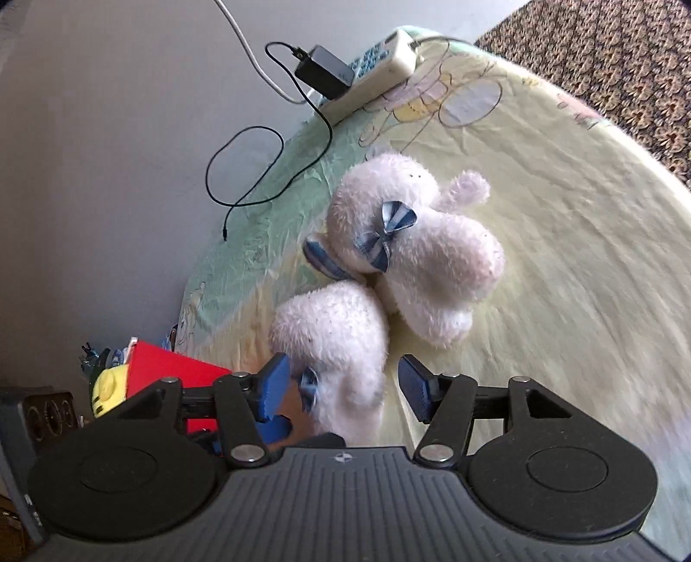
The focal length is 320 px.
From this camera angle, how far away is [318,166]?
403 millimetres

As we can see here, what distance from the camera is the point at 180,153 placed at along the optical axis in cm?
53.1

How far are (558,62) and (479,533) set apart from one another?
0.524 meters

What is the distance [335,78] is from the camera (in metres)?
0.335

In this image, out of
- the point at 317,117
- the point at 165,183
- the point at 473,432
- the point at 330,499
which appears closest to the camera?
the point at 330,499

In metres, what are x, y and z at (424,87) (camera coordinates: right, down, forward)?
(0.082, -0.207, 0.293)

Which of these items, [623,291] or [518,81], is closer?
[623,291]

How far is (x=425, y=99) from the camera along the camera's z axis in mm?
282

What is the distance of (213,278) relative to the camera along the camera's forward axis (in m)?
0.581

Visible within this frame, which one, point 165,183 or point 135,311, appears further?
point 135,311

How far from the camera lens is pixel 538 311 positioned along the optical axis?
0.142 m

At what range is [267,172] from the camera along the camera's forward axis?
57.1cm

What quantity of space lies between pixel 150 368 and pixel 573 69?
25.41 inches

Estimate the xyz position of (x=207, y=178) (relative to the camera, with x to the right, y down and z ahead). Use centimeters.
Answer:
(-28.2, -20.7, 58.5)

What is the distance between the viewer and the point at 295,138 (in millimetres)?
531

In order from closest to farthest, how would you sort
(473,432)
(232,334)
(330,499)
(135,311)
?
(330,499) → (473,432) → (232,334) → (135,311)

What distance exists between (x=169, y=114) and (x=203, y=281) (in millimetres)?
348

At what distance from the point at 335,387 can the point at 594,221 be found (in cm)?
16.3

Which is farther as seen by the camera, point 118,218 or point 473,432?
point 118,218

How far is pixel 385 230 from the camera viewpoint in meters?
0.172

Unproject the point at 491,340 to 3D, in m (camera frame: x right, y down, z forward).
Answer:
(0.076, 0.031, 0.157)

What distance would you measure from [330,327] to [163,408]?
0.343 feet

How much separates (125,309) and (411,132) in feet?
3.076
